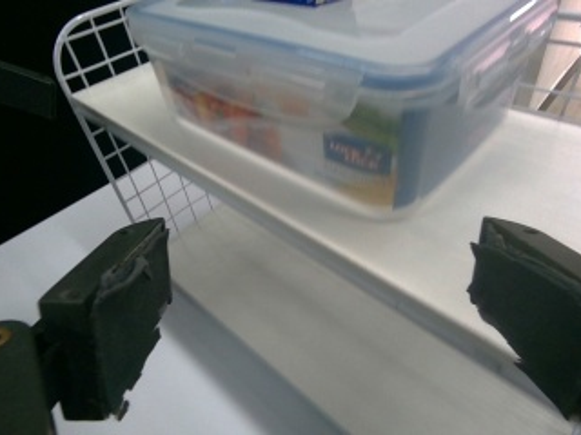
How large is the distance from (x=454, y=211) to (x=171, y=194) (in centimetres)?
42.5

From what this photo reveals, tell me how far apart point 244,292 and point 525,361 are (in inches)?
12.51

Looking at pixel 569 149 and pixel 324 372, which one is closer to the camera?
pixel 569 149

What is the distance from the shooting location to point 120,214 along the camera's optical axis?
1.682ft

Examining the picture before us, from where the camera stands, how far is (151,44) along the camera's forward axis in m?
0.211

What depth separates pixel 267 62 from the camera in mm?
155

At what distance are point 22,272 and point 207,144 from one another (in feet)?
1.192

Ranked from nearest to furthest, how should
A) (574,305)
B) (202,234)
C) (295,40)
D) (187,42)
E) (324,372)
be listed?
(574,305) < (295,40) < (187,42) < (324,372) < (202,234)

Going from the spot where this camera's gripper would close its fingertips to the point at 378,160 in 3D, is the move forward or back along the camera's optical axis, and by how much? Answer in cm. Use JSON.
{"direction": "forward", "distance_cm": 4.0}

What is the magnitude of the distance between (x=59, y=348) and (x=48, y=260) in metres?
0.473

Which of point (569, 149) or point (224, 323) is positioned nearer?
point (569, 149)

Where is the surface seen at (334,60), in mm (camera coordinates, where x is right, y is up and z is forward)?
(15, 54, 136)

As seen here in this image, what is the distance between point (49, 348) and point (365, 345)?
29.4cm

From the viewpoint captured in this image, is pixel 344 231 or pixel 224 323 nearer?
pixel 344 231

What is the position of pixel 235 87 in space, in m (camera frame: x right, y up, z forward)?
(-0.026, 0.061, 0.184)

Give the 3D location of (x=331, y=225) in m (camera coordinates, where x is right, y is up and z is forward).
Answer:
(0.018, -0.004, 0.171)

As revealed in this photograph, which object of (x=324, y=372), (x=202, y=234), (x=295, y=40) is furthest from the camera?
(x=202, y=234)

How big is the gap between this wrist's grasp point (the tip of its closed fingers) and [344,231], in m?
0.057

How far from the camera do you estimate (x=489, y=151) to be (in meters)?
0.198

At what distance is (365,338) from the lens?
1.091 ft

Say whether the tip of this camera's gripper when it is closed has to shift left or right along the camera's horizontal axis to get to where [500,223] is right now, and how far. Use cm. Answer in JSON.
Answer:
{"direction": "right", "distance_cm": 4.0}

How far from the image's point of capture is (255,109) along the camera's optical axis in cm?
18.4

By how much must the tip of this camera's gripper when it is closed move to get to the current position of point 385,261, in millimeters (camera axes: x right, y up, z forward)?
(29, -11, 41)

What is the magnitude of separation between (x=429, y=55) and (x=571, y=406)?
10.6 centimetres

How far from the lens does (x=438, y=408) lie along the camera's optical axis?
0.285m

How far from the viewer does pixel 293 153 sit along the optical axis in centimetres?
18.4

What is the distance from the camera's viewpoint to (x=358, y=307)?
35.5cm
